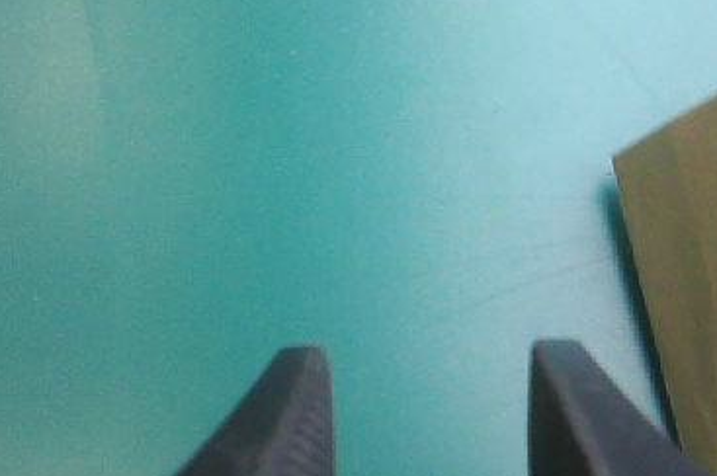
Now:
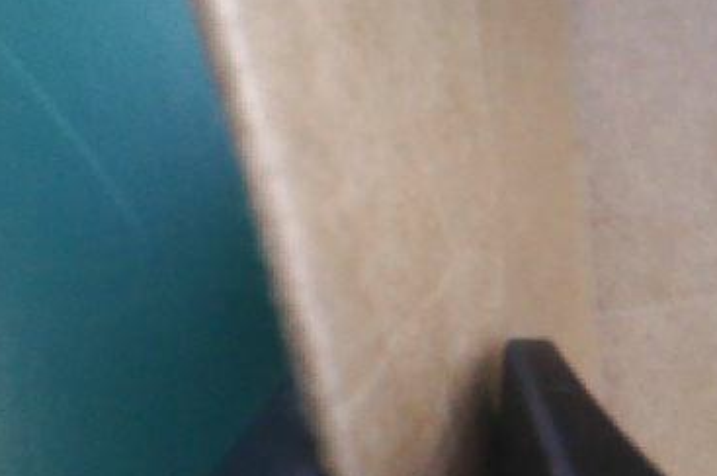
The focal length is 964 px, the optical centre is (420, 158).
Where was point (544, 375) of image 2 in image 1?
on the gripper
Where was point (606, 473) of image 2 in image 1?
on the gripper
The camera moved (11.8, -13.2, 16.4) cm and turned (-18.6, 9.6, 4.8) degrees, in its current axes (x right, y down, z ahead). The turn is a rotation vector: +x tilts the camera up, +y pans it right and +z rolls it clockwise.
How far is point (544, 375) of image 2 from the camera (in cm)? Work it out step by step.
In image 1: it moves with the camera, so can't triangulate
Depth ≈ 10.4 cm
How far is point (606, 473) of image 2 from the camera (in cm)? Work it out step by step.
In image 1: it moves with the camera, so can't triangulate
Depth ≈ 8.5 cm
